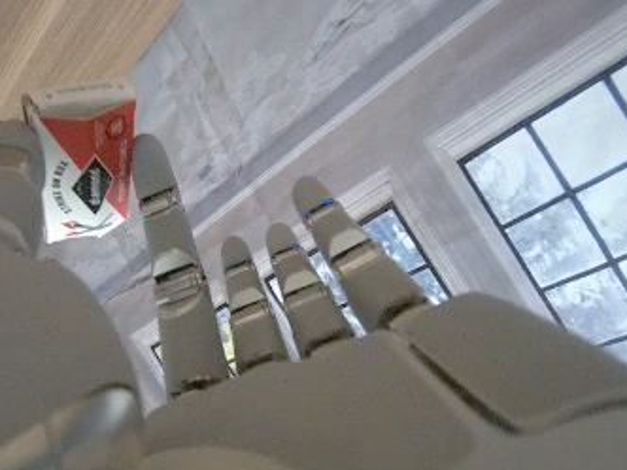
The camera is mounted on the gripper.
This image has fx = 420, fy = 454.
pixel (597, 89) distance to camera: 16.2 inches
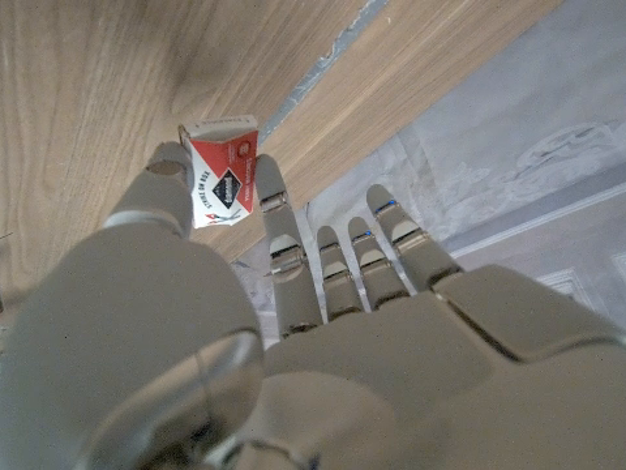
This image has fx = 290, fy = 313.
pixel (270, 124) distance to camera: 11.7 inches
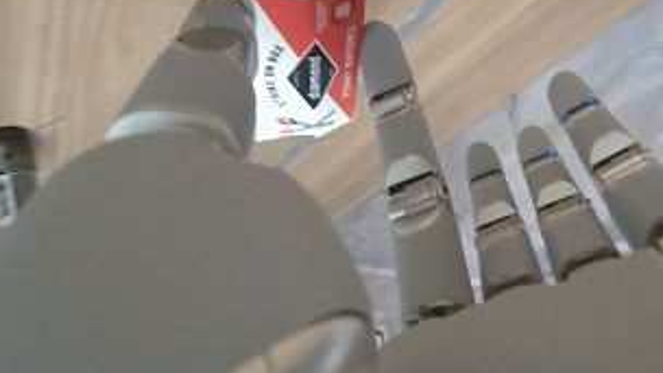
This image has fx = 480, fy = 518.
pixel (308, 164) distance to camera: 21.5 inches
